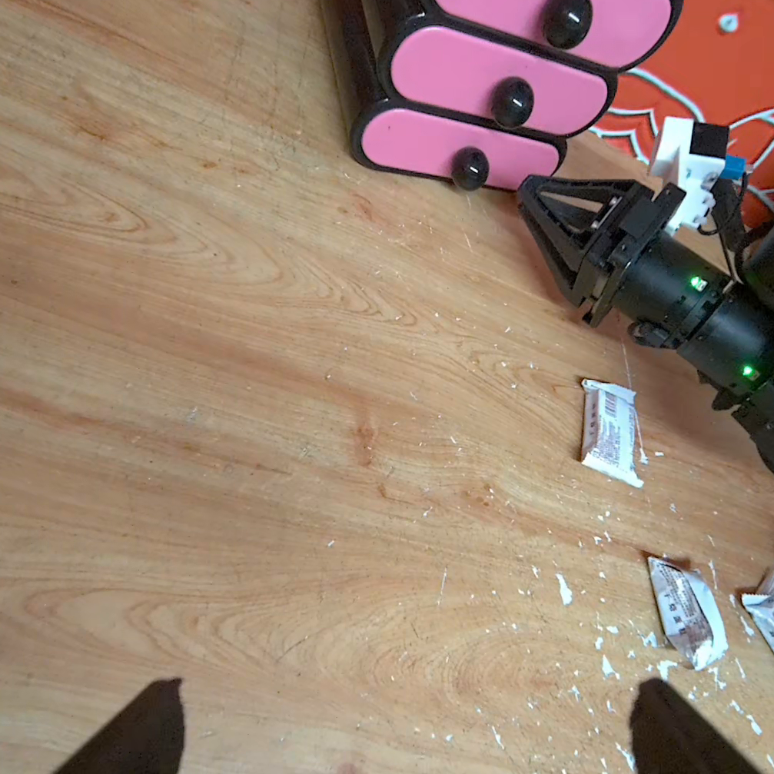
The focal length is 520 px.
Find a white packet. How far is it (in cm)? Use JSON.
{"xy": [611, 420], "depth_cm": 40.6}
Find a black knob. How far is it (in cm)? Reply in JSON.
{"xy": [570, 7], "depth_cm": 32.2}
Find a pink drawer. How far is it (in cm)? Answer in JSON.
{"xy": [447, 68], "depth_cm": 35.7}
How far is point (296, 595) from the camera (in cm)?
28.0
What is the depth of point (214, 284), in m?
0.33
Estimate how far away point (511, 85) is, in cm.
36.9
